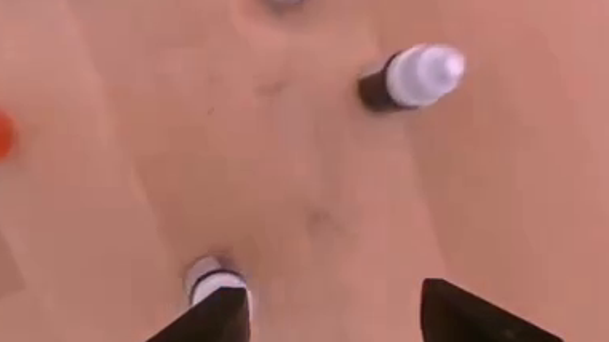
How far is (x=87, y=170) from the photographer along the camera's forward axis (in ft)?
0.531

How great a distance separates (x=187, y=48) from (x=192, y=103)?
0.017m

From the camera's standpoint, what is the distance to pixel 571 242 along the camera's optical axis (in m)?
0.213

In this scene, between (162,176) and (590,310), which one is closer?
(162,176)

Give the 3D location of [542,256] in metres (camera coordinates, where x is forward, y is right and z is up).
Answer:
(0.209, 0.096, -0.035)

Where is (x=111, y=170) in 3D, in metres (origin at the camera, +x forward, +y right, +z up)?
(0.164, -0.062, 0.000)

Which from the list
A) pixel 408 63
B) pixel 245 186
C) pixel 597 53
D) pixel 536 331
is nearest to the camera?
pixel 536 331

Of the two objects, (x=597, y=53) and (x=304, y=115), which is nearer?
(x=304, y=115)

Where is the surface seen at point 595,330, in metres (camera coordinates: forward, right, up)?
(0.218, 0.124, -0.068)

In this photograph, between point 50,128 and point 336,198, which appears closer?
point 50,128

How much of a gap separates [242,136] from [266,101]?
0.048ft

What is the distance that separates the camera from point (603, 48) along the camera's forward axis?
213mm

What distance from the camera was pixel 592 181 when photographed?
8.44 inches

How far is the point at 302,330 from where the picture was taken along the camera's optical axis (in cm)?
18.3

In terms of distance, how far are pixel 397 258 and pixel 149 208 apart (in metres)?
0.091

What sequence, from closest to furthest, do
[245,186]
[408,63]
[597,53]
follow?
[408,63] < [245,186] < [597,53]

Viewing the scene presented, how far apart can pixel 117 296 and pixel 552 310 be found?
171 mm

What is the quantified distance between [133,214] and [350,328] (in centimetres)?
8.8

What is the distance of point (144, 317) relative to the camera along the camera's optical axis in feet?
0.550

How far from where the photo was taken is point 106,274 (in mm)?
164

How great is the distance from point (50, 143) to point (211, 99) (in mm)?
52

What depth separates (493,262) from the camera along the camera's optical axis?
0.666 feet

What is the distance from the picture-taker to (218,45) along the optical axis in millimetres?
172
